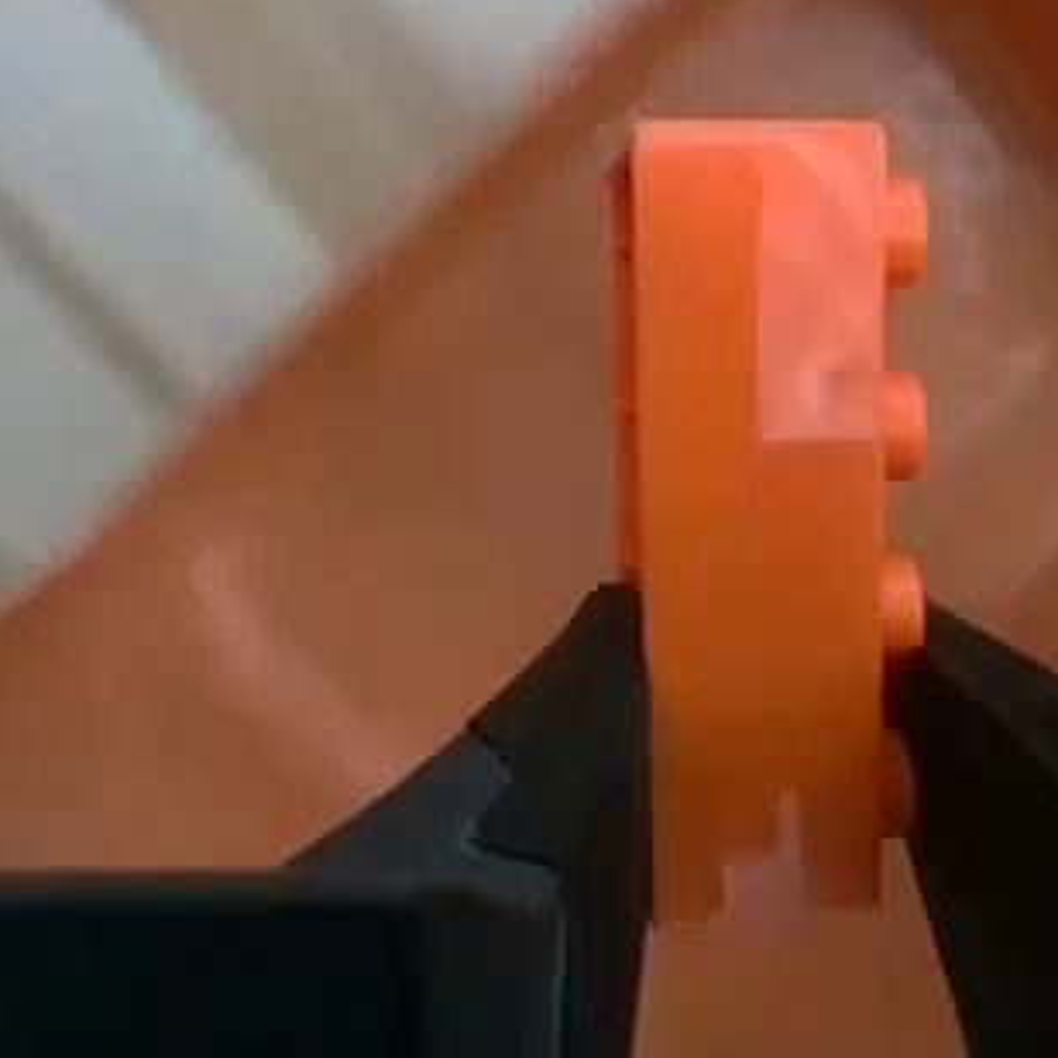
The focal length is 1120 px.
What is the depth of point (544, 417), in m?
0.212
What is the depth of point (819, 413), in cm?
9.0
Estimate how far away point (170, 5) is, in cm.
18.9
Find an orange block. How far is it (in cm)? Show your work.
Location: (771, 231)
Opposite edges: (769, 121), (769, 894)
Span in the image = 894 - 121 = 773 px
True span ~ 6.3 cm
Distance from the camera = focal length * true span / span in the image = 1120 * 6.3 / 773 = 9.1 cm
